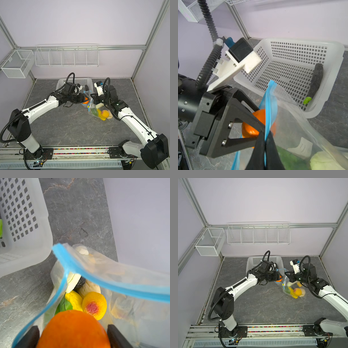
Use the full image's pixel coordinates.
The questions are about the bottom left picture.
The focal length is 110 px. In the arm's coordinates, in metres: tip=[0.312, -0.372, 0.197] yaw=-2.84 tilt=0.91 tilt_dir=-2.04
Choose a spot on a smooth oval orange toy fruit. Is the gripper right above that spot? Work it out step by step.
Smooth oval orange toy fruit: pixel (73, 342)
Where the gripper would land: (70, 333)
Error right in the image ≈ -0.019 m, ignoring height (the point only appears right of the landing spot because of the viewpoint)
Error up in the image ≈ 0.006 m, ignoring height (the point only appears below the landing spot because of the viewpoint)
Image right, in the arm's axes = (cos(yaw), sin(yaw)) = (cos(-2.84), sin(-2.84)) = (-0.955, -0.297)
Image up, in the arm's axes = (-sin(yaw), cos(yaw)) = (0.297, -0.955)
Move = error right * image right + error up * image up = -0.019 * (-0.955, -0.297) + 0.006 * (0.297, -0.955) = (0.020, 0.000) m
Target = tip + move = (0.312, -0.372) + (0.020, 0.000) = (0.332, -0.372) m
Length of the move = sqrt(0.020^2 + 0.000^2) = 0.02000 m
Lined up (within 0.02 m)? 0.02000 >= 0.02, so no
